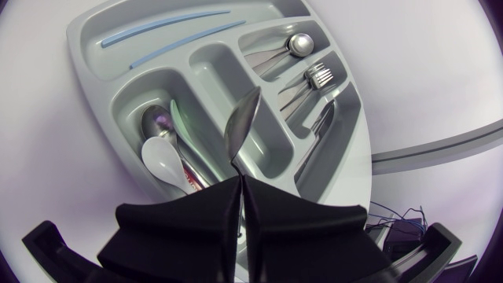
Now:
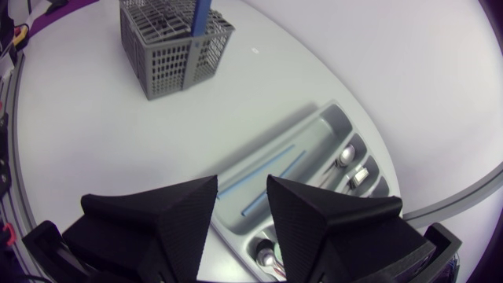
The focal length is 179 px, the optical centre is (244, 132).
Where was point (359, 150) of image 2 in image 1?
[319, 44]
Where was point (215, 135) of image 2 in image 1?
out of view
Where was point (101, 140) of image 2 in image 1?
out of view
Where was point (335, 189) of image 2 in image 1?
[287, 70]
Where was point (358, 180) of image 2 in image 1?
[320, 81]
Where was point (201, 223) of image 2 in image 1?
on the gripper
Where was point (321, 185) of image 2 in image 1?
[265, 63]
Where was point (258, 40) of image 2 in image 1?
out of view
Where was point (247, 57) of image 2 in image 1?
out of view
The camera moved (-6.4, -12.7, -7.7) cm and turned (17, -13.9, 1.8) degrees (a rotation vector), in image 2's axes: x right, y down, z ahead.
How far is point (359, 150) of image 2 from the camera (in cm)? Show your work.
Match in image 1: (319, 44)
Lens distortion: too large to triangulate
Estimated depth ≈ 35.3 cm
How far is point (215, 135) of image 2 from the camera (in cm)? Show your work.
Match in image 1: out of view, so can't triangulate
Estimated depth ≈ 28.6 cm
